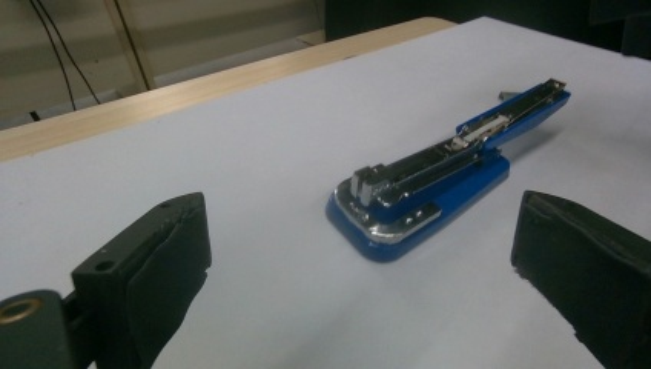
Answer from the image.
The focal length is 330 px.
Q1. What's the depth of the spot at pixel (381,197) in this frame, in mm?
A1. The camera is 185 millimetres from the spot at pixel (381,197).

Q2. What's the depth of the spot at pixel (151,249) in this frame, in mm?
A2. The camera is 67 millimetres from the spot at pixel (151,249).

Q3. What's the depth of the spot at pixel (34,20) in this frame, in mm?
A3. The camera is 960 millimetres from the spot at pixel (34,20).

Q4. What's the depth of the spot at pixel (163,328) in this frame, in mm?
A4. The camera is 71 millimetres from the spot at pixel (163,328).

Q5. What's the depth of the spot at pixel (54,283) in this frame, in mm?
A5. The camera is 172 millimetres from the spot at pixel (54,283).

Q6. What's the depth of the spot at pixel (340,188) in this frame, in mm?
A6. The camera is 203 millimetres from the spot at pixel (340,188).

